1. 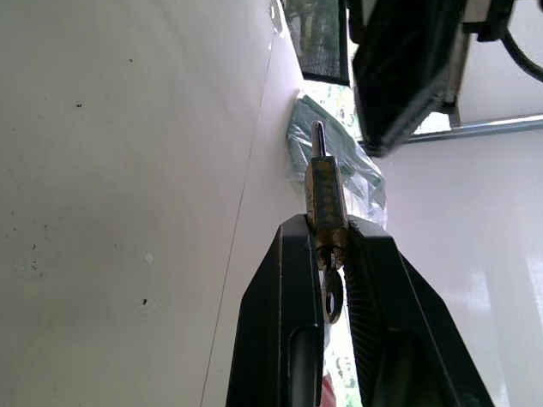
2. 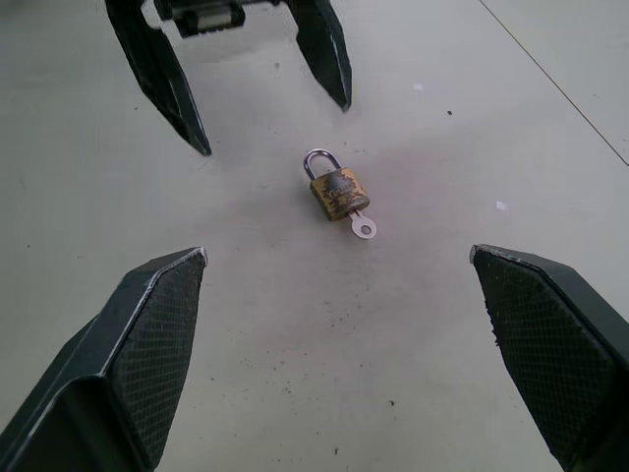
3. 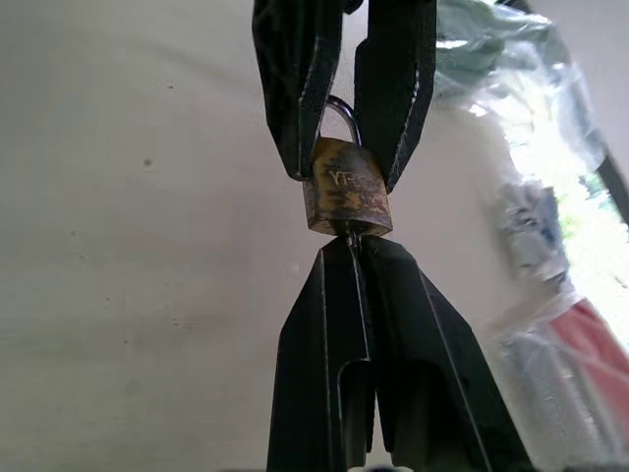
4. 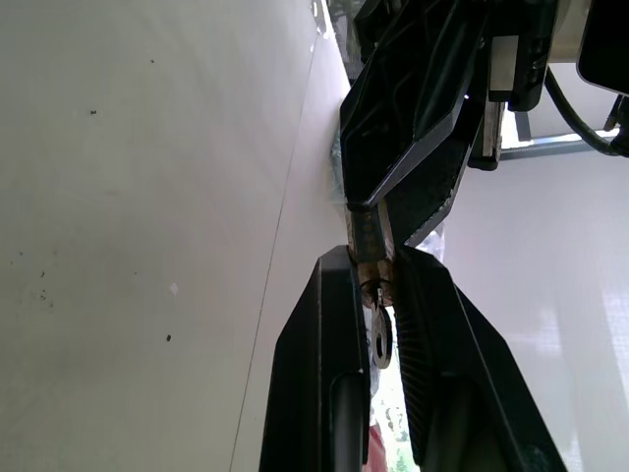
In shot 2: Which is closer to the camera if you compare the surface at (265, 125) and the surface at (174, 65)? surface at (174, 65)
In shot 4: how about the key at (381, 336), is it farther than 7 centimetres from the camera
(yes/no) Yes
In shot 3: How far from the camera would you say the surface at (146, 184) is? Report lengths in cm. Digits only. 18.5
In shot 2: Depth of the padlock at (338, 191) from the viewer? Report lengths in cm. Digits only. 20.6
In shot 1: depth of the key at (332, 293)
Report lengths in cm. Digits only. 8.4
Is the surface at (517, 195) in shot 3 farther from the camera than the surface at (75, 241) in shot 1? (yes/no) Yes
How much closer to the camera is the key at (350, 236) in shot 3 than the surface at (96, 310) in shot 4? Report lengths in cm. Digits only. 8.7
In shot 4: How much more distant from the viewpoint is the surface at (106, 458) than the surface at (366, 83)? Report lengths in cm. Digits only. 8.4
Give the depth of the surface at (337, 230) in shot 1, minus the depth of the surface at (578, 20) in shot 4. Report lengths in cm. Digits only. -2.9
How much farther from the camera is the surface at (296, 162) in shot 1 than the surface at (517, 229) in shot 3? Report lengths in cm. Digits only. 11.2
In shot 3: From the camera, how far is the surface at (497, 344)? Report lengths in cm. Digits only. 30.4
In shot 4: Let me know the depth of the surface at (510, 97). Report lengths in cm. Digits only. 11.5
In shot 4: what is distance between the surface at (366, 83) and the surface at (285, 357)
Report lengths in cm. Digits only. 6.3
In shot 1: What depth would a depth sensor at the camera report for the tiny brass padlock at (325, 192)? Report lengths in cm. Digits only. 9.9
